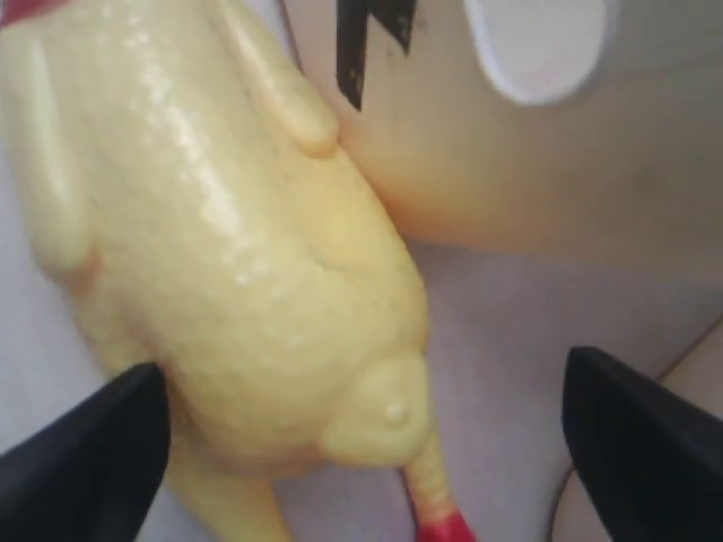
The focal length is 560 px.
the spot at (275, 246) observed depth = 10.8 cm.
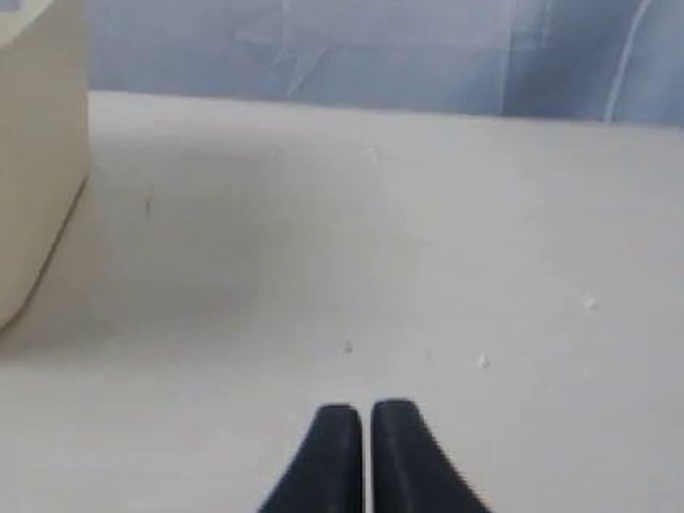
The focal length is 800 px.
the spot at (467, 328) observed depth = 46.8 cm.
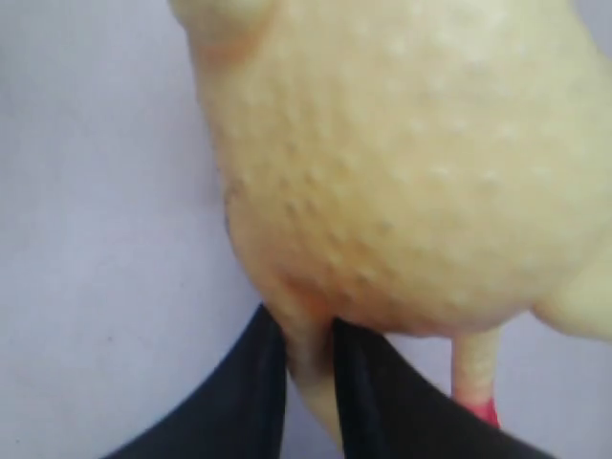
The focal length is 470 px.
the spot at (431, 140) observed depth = 6.3 cm.
